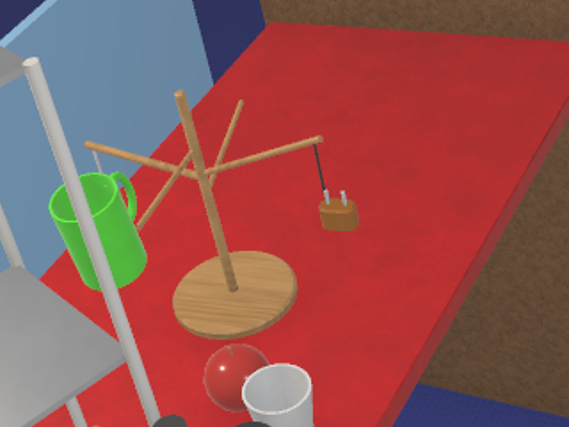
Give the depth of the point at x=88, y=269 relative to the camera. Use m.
It's 1.49 metres away.
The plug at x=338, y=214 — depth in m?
I'd say 1.38 metres.
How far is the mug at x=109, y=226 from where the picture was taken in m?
Around 1.45 metres.
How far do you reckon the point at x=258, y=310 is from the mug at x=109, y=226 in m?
Roughly 0.20 metres in a straight line.
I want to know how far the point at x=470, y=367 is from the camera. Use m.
2.37 metres, roughly.
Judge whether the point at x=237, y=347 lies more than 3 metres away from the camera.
no
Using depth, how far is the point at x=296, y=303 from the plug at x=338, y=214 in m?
About 0.17 metres.
